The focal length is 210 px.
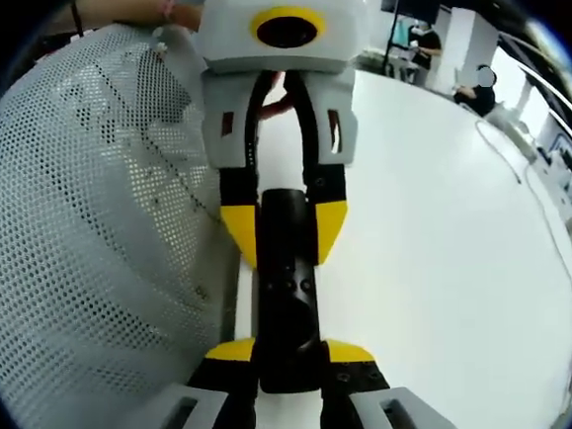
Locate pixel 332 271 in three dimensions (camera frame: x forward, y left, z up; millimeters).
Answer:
(147, -34, -41)

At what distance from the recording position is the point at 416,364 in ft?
0.327

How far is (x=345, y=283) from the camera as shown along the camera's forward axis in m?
0.141

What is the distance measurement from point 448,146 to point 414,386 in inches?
14.92

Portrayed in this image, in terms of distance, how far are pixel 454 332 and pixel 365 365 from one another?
0.122m

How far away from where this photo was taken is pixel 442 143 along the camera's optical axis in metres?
0.287

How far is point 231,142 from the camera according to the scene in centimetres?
11.1

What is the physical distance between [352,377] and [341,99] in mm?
138

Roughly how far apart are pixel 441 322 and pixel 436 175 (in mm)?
193

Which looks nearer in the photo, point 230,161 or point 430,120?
point 230,161

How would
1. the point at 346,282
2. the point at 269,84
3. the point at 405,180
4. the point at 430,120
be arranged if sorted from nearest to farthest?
1. the point at 269,84
2. the point at 346,282
3. the point at 405,180
4. the point at 430,120

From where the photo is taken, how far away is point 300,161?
220 millimetres

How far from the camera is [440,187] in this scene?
21.1 cm

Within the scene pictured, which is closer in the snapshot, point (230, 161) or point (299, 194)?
point (230, 161)

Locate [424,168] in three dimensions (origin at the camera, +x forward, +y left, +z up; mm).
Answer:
(231, -183, 67)

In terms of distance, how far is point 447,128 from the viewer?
34.4 centimetres

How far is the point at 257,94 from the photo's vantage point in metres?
0.109

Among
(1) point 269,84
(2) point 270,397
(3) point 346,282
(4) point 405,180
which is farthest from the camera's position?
(4) point 405,180

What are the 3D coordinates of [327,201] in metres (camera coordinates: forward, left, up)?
(0.123, -0.025, 0.008)

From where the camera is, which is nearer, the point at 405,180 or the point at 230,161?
the point at 230,161

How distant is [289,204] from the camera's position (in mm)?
159

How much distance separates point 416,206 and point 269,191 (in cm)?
15.1

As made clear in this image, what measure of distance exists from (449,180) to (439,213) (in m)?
0.084
